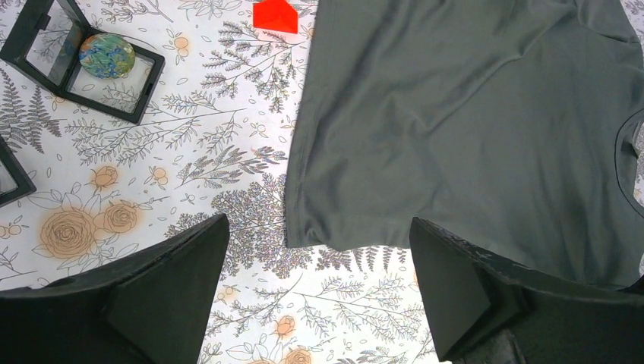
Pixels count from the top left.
Only counting the approach direction, the brooch at (107, 55) is forward of the fingertip plane by 18.9 centimeters.
The axial distance from the jaws to the open black case at (122, 95) is 17.6 centimeters.
